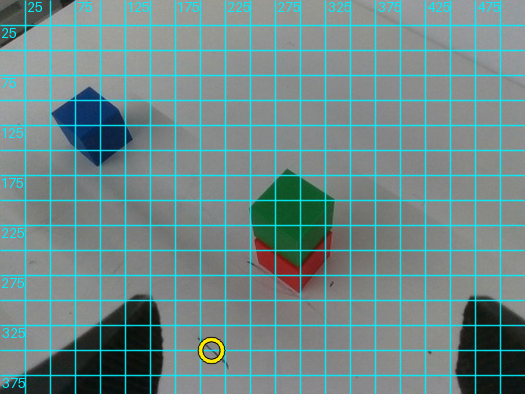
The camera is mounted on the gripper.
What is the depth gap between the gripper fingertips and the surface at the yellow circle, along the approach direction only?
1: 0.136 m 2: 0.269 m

2

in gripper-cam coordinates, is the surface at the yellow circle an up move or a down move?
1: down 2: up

1

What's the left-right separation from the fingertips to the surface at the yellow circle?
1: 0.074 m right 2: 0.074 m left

2

